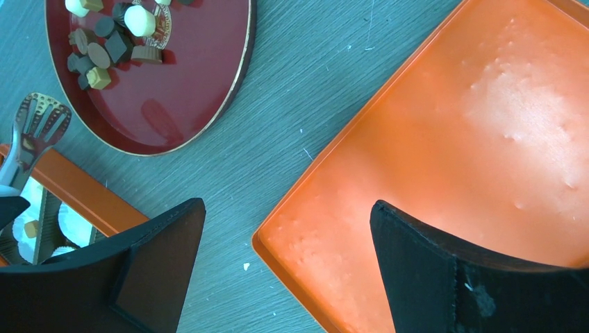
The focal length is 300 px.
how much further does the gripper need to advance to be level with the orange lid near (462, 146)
about 89 mm
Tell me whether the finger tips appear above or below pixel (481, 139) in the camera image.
below
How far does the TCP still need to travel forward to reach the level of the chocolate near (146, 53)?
about 224 mm
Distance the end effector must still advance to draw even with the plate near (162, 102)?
about 208 mm
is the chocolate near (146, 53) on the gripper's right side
no
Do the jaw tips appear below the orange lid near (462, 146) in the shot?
yes
